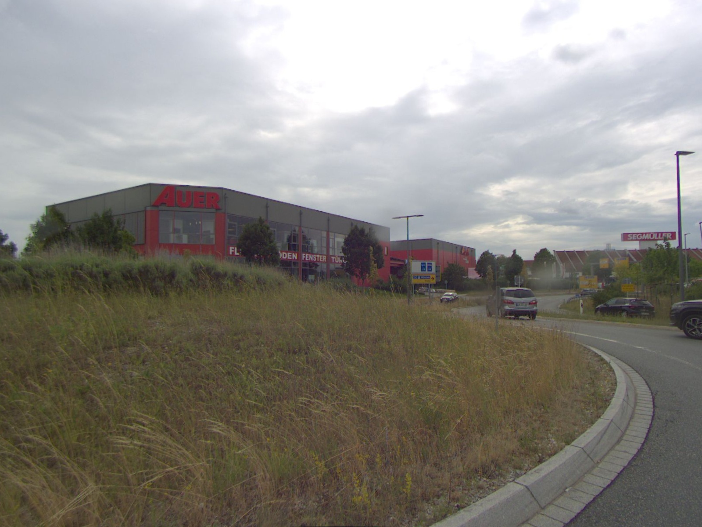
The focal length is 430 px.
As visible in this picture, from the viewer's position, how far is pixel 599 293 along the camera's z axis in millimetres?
47131

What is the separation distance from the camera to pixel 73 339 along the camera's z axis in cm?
491

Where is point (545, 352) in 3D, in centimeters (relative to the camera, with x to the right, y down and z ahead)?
(317, 140, 712)

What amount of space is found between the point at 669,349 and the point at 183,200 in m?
44.6

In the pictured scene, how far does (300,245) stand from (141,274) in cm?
5060

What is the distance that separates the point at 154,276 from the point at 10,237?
54.5 meters

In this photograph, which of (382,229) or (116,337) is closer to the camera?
(116,337)

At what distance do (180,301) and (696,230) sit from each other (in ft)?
176

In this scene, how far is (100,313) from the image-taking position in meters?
5.89

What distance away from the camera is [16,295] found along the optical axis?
6064mm

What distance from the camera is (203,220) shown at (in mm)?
48834

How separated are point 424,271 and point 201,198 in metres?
27.2

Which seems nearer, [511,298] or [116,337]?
[116,337]

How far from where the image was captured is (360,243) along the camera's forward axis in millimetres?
63427

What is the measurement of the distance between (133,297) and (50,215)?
139 ft

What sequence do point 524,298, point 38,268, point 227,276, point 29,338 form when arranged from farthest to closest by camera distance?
point 524,298 > point 227,276 > point 38,268 > point 29,338

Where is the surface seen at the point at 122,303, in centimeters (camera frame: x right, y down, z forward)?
(-375, 62, 700)

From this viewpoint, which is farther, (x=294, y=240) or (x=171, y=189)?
(x=294, y=240)

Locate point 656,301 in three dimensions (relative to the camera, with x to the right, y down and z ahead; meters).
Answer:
(25.68, 3.08, 36.88)

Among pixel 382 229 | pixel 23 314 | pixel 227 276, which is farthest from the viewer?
pixel 382 229

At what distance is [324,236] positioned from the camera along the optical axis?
64.5m

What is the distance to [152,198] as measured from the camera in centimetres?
4473

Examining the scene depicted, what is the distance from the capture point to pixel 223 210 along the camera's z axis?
4745 cm
